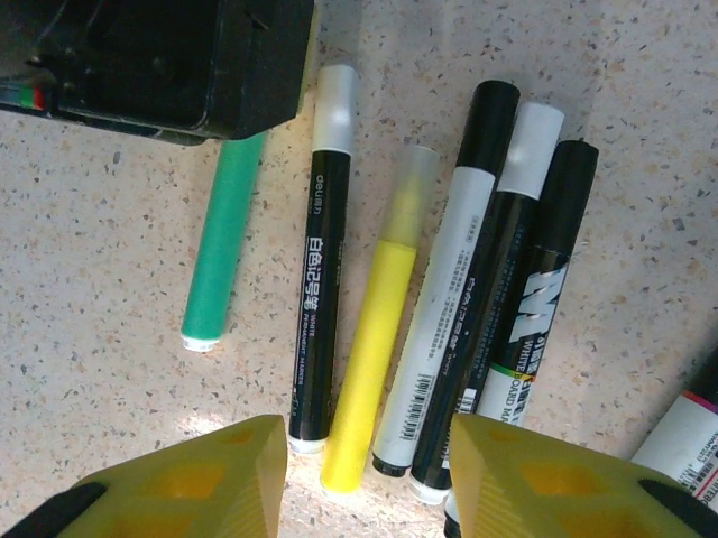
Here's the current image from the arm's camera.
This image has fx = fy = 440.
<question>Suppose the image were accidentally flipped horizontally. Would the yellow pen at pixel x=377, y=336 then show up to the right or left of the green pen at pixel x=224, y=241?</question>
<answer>left</answer>
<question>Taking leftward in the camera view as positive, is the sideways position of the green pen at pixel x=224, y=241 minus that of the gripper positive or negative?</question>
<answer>positive</answer>
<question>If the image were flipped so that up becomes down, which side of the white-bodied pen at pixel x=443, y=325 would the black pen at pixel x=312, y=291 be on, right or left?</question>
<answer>left</answer>
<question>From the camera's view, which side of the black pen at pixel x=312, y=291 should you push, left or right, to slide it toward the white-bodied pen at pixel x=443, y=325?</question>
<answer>left</answer>
